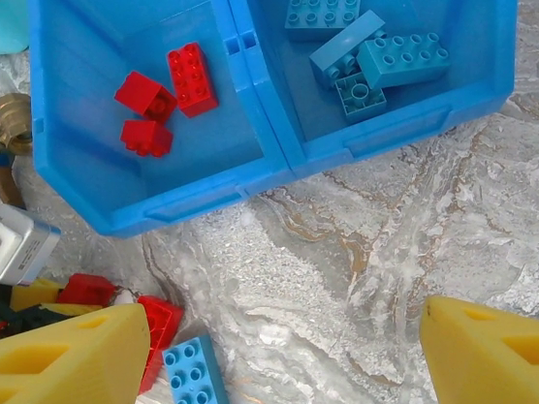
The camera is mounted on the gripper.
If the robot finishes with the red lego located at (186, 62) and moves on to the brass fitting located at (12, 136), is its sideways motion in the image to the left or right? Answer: Left.
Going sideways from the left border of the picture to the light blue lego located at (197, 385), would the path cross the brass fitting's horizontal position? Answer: Yes.
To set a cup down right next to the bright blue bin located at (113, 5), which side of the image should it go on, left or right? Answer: Left.
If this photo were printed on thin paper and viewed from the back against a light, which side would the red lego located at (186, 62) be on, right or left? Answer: Right.
